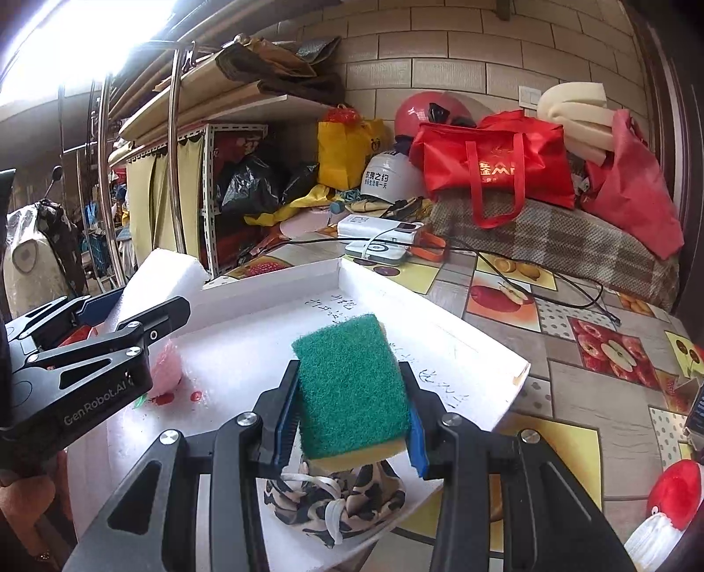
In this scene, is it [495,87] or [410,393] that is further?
[495,87]

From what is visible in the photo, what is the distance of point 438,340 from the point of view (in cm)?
23.7

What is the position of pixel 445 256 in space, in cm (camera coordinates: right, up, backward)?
(17.3, 7.5, -46.3)

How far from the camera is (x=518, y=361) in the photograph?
171 millimetres

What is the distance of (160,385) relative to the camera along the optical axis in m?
0.16

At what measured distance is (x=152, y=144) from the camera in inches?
35.22

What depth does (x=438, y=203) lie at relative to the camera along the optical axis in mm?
605

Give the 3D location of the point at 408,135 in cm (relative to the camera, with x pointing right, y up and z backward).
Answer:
(16.9, 46.4, -65.9)

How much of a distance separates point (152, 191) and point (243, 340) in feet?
4.26

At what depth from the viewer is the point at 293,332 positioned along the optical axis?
0.26m

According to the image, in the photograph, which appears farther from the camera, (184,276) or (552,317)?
(552,317)

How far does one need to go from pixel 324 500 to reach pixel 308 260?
364mm

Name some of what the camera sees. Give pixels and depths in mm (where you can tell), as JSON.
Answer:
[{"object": "black cable", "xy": [562, 278]}, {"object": "tray", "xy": [440, 317], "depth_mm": 233}, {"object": "fruit-patterned tablecloth", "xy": [594, 351]}]

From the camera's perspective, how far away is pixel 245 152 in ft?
2.97

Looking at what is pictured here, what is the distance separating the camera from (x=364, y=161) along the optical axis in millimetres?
763

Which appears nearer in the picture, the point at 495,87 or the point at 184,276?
the point at 184,276

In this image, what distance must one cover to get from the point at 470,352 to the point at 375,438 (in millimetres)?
157

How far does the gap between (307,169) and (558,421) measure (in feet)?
2.92
